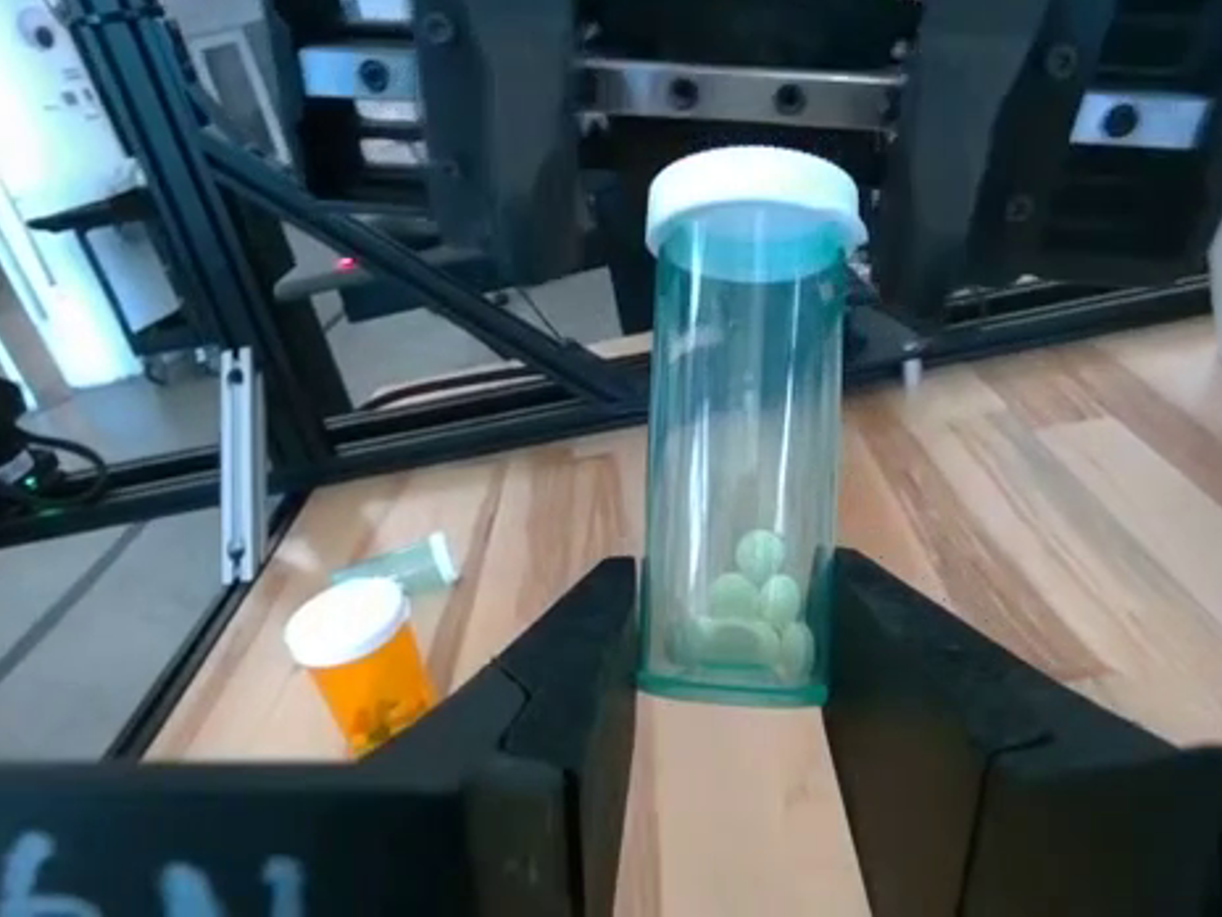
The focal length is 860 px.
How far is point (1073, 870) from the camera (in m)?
0.052
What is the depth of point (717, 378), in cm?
10.3
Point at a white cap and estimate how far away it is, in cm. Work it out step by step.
Location: (354, 615)
Edge pixels: (291, 649), (402, 594)
Apparent span = √((402 − 291)² + (649 − 594)²) = 124 px
Real span ≈ 4.5 cm
Distance = focal length × real span ÷ apparent span = 860 × 4.5 ÷ 124 = 31.2 cm
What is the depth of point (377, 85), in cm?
17.1
